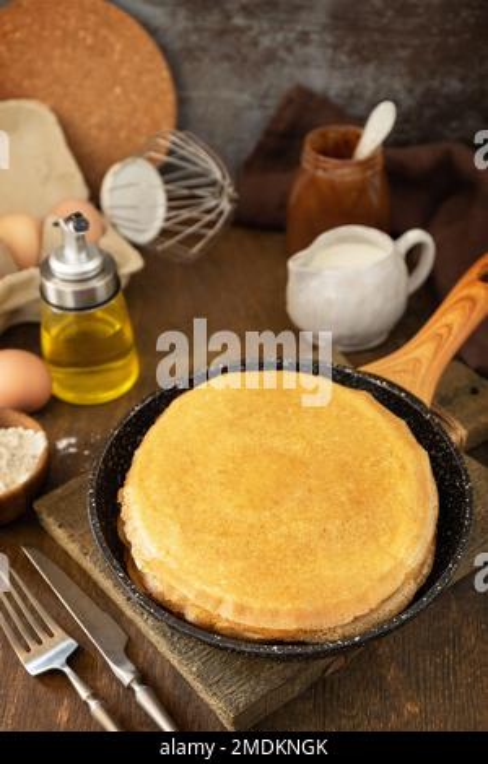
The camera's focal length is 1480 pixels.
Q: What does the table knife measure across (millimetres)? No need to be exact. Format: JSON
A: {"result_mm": 19}
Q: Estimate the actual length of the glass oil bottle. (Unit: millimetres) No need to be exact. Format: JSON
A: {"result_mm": 135}
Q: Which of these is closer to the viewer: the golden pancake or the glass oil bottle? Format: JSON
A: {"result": "golden pancake"}
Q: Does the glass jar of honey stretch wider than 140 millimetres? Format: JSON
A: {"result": false}
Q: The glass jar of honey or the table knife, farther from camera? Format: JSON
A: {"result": "glass jar of honey"}
